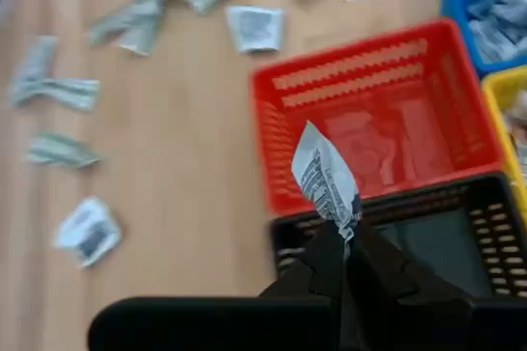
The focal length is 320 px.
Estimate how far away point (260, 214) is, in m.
0.268
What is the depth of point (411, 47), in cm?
23.4
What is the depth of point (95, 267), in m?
0.283
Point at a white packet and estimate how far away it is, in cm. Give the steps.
Location: (322, 174)
Edge pixels: (299, 141), (354, 224)
Size in the image = √((354 - 299)² + (224 - 141)²) = 100 px
Real size ≈ 3.3 cm
Depth = focal length × real size / size in the image = 320 × 3.3 / 100 = 10.6 cm
